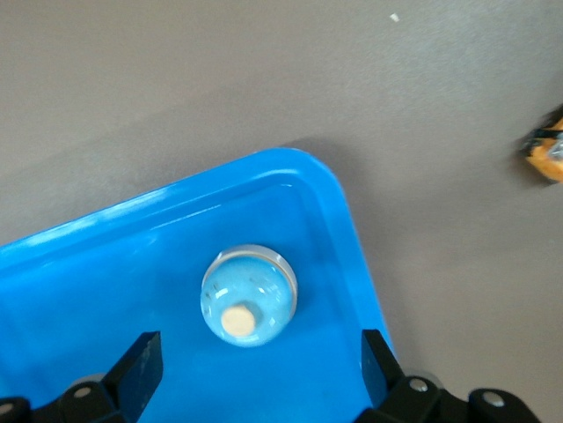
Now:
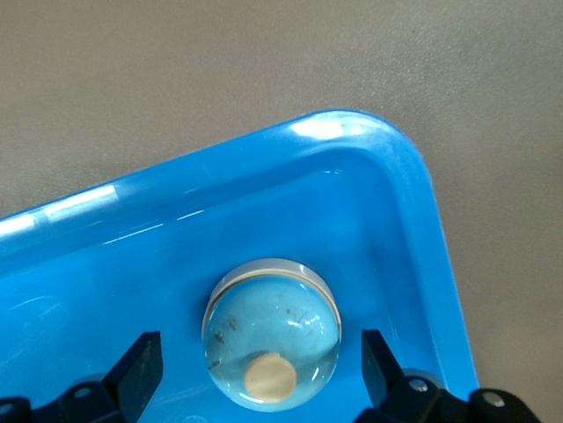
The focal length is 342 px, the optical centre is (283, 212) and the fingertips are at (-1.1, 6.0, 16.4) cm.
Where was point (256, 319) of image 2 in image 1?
[230, 284]
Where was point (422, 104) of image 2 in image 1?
[355, 135]
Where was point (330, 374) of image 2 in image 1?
[284, 323]
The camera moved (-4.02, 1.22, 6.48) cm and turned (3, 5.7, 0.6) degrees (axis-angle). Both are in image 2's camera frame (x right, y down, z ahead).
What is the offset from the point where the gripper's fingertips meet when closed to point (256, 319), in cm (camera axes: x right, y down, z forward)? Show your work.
Match in image 1: (230, 284)
Lens distortion: small
With the camera's turn undone = (230, 284) rotated by (-3, -5.7, -0.6) degrees = (194, 305)
Disparity in x = 194 − 256 = -62 px
Pixels from centre = 194 − 283 = -89 px
Depth = (focal length × move right − pixels from centre × move ahead) ÷ disparity = (342 × (-4.02) − (-89) × 6.48) ÷ (-62) = (-1374.84 − (-576.72)) ÷ (-62) = -798.12 ÷ (-62) = 12.9 cm
Right of the camera = (x − centre x) × depth ÷ focal length = (256 − 283) × 12.9 ÷ 342 = -1.0 cm
Down from the camera = (y − centre y) × depth ÷ focal length = (319 − 212) × 12.9 ÷ 342 = 4.0 cm
From the fingertips = (right, down, depth) − fingertips = (-1.0, 4.0, 12.9) − (-1.1, 6.0, 16.4) = (0.1, -2.0, -3.5) cm
Would closing now pinch that exact spot? no
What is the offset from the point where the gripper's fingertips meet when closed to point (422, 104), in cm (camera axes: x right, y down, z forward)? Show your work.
Match in image 1: (355, 135)
Lens distortion: small
With the camera's turn undone = (355, 135) rotated by (-3, -5.7, -0.6) degrees = (319, 154)
Disparity in x = 319 − 422 = -103 px
Pixels from centre = 319 − 283 = 36 px
Depth = (focal length × move right − pixels from centre × move ahead) ÷ disparity = (342 × (-4.02) − 36 × 6.48) ÷ (-103) = (-1374.84 − 233.28) ÷ (-103) = -1608.12 ÷ (-103) = 15.6 cm
Right of the camera = (x − centre x) × depth ÷ focal length = (422 − 283) × 15.6 ÷ 342 = 6.3 cm
Down from the camera = (y − centre y) × depth ÷ focal length = (104 − 212) × 15.6 ÷ 342 = -4.9 cm
From the fingertips = (right, down, depth) − fingertips = (6.3, -4.9, 15.6) − (-1.1, 6.0, 16.4) = (7.4, -10.9, -0.8) cm
Would closing now pinch that exact spot? no
